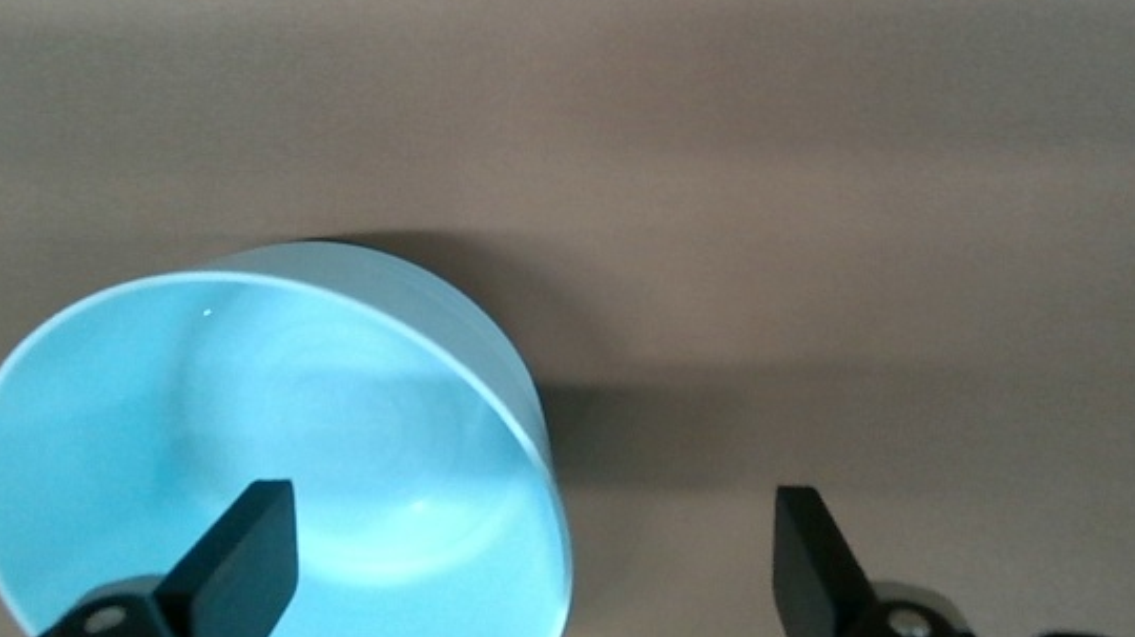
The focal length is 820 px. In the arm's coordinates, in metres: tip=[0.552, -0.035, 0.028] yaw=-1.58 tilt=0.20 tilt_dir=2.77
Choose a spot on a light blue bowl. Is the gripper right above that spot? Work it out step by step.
Light blue bowl: pixel (326, 366)
Spot straight below the gripper: (558, 417)
Offset right in the image ≈ -0.056 m
Offset up in the image ≈ 0.012 m
Image right, in the arm's axes = (cos(yaw), sin(yaw)) = (cos(-1.58), sin(-1.58)) = (-0.009, -1.000)
Image up, in the arm's axes = (-sin(yaw), cos(yaw)) = (1.000, -0.009)
Move = offset right × image right + offset up × image up = -0.056 × (-0.009, -1.000) + 0.012 × (1.000, -0.009) = (0.013, 0.056) m
New position = tip + move = (0.552, -0.035) + (0.013, 0.056) = (0.565, 0.021) m
Length of the move = √(0.013² + 0.056²) = 0.057 m
Lined up (within 0.02 m)? 0.057 ≥ 0.02, so no
